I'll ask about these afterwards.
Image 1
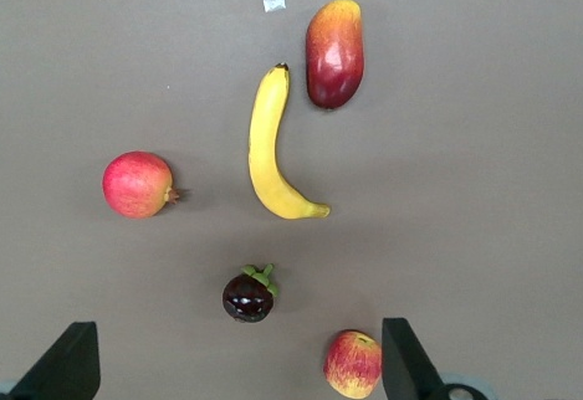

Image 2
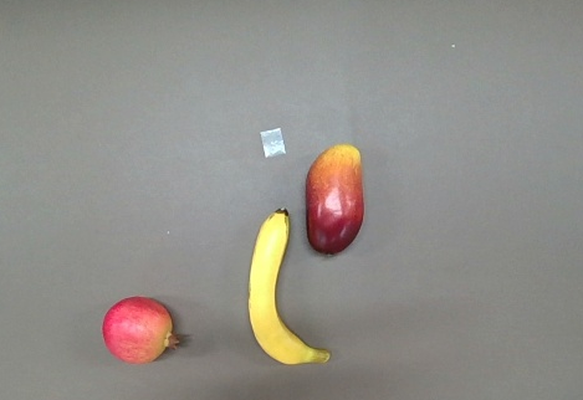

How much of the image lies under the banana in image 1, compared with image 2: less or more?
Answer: More.
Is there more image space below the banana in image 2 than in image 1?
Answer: No.
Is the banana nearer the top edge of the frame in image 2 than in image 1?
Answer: No.
